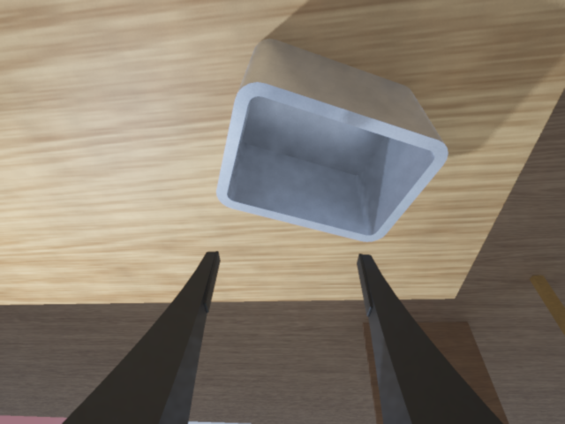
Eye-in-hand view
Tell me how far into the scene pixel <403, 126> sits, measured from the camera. 16 cm
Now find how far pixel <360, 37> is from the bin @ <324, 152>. 9 cm
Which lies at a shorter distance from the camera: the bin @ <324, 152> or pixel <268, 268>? the bin @ <324, 152>
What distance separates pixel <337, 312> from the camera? 178 cm
